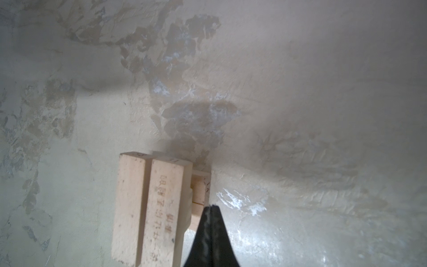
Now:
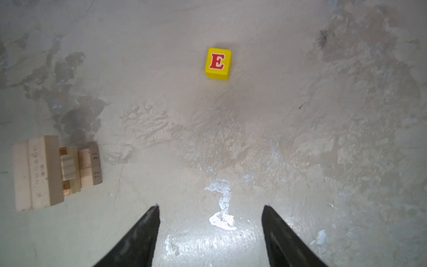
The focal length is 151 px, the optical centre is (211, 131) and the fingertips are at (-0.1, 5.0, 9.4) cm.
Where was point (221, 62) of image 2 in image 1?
out of view
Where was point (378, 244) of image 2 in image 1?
out of view
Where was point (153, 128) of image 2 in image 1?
[320, 183]
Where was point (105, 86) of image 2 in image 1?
[245, 83]
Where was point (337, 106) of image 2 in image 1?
out of view
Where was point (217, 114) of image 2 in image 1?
out of view
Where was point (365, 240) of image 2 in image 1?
out of view
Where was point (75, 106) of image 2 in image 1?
[189, 98]
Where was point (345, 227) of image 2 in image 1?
out of view
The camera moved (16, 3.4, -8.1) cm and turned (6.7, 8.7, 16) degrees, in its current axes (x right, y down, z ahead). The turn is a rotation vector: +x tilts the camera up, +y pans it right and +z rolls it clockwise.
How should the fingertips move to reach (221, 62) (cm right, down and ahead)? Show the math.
Match in image 1: out of view, so can't triangulate
Depth ≈ 18.0 cm
Right of the camera ≈ 1.2 cm
Down from the camera ≈ -7.7 cm
From the fingertips = (right, down, depth) - fingertips = (1.2, -7.7, 18.0) - (-0.1, 5.0, 9.4) = (1.3, -12.7, 8.6) cm
Is that point where the fingertips would close? no
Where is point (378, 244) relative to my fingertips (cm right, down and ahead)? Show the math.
Match in image 1: out of view, so can't triangulate
Depth ≈ 16.2 cm
Right of the camera ≈ 18.1 cm
Down from the camera ≈ 11.5 cm
From the fingertips = (right, down, depth) - fingertips = (18.1, 11.5, 16.2) - (-0.1, 5.0, 9.4) = (18.2, 6.5, 6.8) cm
Is that point where the fingertips would close? no
